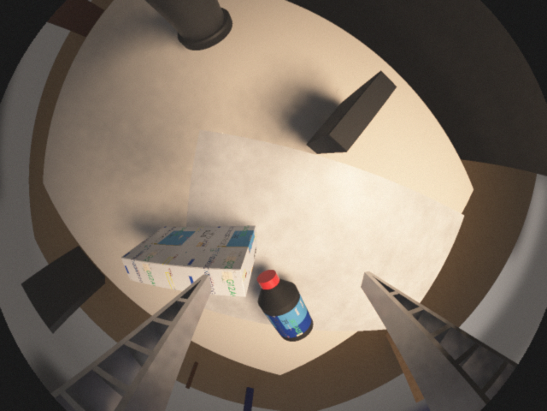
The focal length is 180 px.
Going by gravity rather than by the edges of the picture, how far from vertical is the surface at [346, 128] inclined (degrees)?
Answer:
90°
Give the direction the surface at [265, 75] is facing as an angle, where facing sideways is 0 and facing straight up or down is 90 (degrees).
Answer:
90°
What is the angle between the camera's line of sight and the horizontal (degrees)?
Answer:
75°
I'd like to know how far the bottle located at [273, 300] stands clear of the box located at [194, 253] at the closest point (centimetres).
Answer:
3.5 cm
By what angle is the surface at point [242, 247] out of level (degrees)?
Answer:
90°
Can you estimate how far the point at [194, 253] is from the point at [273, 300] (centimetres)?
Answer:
12.7 cm
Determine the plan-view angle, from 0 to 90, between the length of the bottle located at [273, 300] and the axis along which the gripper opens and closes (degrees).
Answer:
67°
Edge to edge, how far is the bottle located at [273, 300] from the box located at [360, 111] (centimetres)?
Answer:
17.1 cm
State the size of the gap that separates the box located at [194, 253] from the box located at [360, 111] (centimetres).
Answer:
13.2 cm
